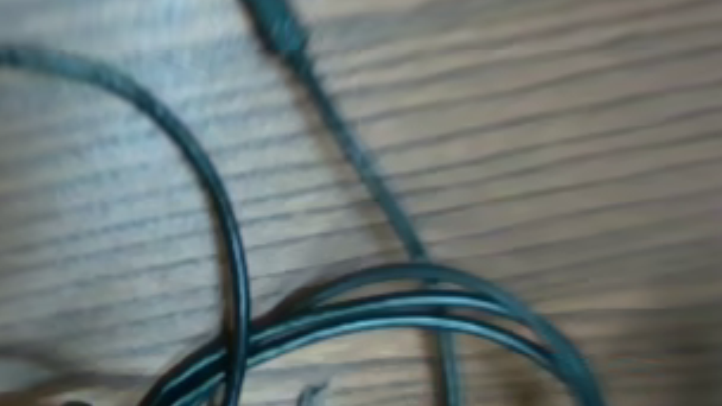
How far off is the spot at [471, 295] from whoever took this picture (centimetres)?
25.5 cm.
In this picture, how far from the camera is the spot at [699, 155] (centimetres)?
29.0 cm.
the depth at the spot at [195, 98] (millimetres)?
217 mm.
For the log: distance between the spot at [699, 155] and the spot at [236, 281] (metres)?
0.169 m.
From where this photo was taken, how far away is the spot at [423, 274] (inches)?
9.8 in.
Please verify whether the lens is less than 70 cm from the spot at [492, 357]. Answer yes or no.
Yes.
